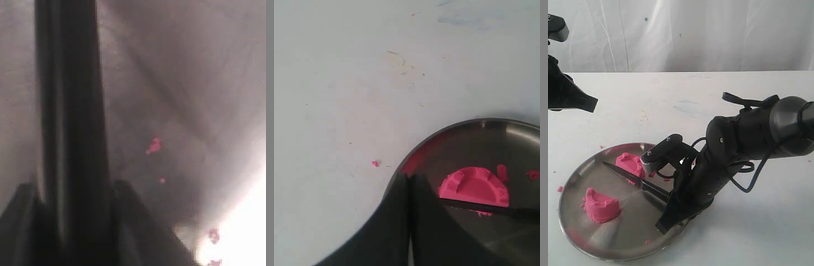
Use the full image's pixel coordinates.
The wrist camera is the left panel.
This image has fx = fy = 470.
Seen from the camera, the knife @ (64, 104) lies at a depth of 111 millimeters.
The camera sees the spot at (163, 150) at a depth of 134 millimeters.
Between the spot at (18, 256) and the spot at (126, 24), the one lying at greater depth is the spot at (126, 24).
